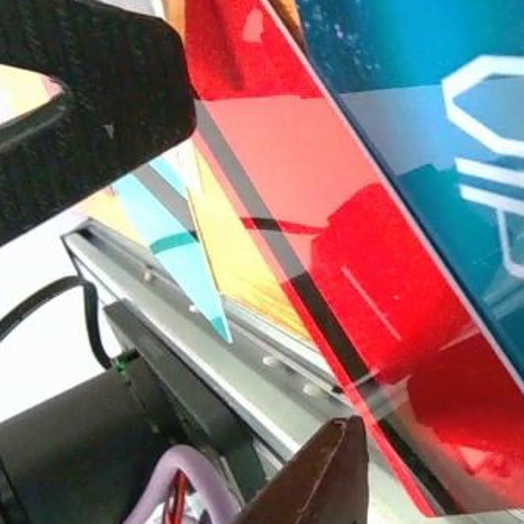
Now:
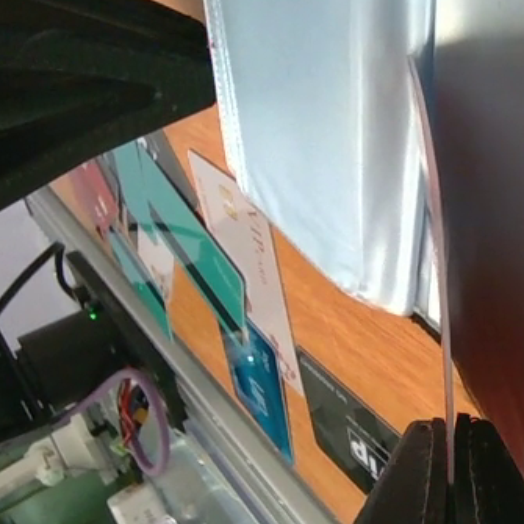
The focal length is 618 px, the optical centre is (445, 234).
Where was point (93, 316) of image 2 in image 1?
[124, 374]
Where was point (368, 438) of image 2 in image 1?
out of view
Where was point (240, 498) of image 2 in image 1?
out of view
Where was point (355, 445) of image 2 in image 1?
out of view
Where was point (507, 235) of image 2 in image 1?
out of view
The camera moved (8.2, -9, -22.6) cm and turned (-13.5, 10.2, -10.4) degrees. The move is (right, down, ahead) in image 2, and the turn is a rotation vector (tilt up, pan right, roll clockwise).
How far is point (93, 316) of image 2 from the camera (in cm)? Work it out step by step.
Same point in image 1: (124, 374)
Lens distortion: small
Corrected for the turn = (124, 374) rotated by (13.5, -10.2, 10.4) degrees = (-34, 157)
Disparity in y = 157 − 316 = -159 px
Pixels from centre = 157 − 234 = -77 px
Depth = (focal length × move down − pixels from centre × move ahead) / disparity = (618 × (-9) − (-77) × (-22.6)) / (-159) = (-5562 − 1740.2) / (-159) = -7302.2 / (-159) = 45.9 cm
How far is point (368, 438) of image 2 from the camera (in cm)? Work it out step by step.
Same point in image 1: out of view, so can't triangulate
Estimated depth ≈ 19.8 cm
